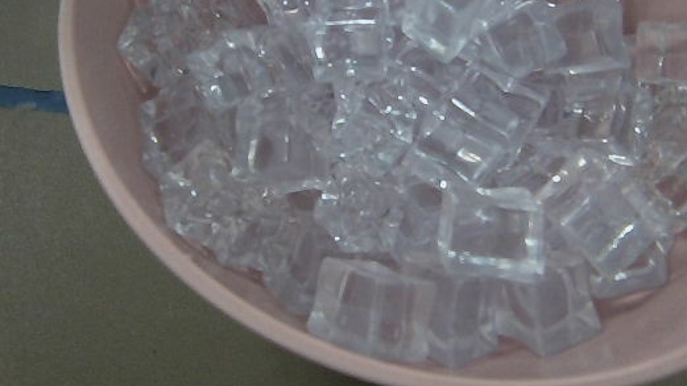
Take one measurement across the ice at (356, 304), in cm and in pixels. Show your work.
Real size ≈ 2.9 cm
Opposite edges: (315, 295), (428, 322)
Size in pixels = √((428 − 315)² + (322 − 295)²) = 116 px
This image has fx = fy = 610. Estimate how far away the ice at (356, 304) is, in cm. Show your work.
Depth = focal length × real size ÷ size in pixels = 610 × 2.9 ÷ 116 = 15.2 cm
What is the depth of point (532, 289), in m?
0.16
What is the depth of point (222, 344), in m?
0.20
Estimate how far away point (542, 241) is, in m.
0.16
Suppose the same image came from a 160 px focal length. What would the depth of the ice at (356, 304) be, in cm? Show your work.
Depth = focal length × real size ÷ size in pixels = 160 × 2.9 ÷ 116 = 4.0 cm
